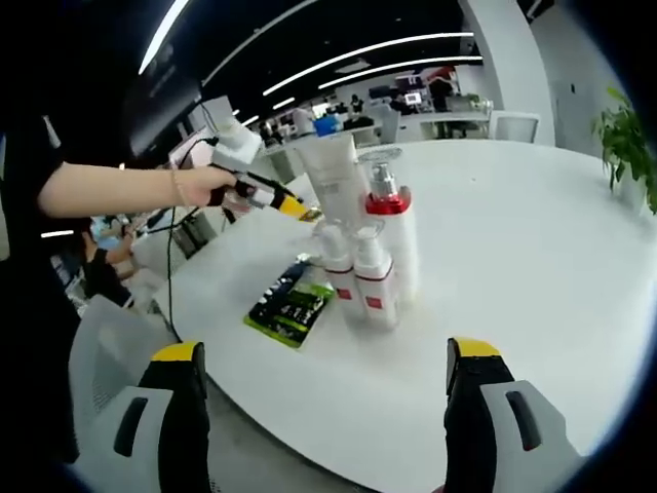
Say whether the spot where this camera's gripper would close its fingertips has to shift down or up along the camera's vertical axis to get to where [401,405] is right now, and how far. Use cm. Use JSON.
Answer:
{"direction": "down", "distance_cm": 8.2}

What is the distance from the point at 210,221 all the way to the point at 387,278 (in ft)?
6.619

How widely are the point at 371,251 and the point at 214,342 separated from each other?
0.270 m

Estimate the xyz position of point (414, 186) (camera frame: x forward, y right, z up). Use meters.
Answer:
(0.498, 0.223, 0.153)

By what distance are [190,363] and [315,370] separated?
158 millimetres

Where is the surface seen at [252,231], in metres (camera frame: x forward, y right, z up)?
(0.588, -0.205, 0.045)

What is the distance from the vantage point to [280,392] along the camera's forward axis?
0.189 meters

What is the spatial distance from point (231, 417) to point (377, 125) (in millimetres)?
2647

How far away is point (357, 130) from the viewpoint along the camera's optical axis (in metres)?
2.294

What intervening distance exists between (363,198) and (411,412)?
0.654ft

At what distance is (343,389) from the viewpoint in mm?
176

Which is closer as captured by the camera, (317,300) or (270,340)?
(270,340)

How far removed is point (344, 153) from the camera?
0.181m

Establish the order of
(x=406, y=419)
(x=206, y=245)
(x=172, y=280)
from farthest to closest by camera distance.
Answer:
(x=206, y=245)
(x=172, y=280)
(x=406, y=419)

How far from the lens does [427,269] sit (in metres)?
0.269

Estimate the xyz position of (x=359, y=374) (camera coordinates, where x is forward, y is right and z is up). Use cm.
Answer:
(18.5, 3.4, -12.4)

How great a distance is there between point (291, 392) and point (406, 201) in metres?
0.216

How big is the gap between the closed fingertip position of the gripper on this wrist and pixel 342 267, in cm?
7.4

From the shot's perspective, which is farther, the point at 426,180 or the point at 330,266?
the point at 426,180

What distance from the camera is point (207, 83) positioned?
115.69 inches

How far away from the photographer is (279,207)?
0.357 meters

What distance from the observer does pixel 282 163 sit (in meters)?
3.664

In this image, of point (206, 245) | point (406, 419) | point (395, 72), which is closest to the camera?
point (406, 419)

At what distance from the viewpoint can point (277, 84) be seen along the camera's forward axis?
4.096 metres

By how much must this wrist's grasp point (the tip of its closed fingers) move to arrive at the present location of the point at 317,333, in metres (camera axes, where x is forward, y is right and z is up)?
(0.117, -0.020, -0.046)

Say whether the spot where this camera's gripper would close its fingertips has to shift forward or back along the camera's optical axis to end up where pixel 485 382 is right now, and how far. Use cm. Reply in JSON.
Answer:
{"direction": "back", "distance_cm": 7.4}

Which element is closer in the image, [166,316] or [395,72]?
[166,316]
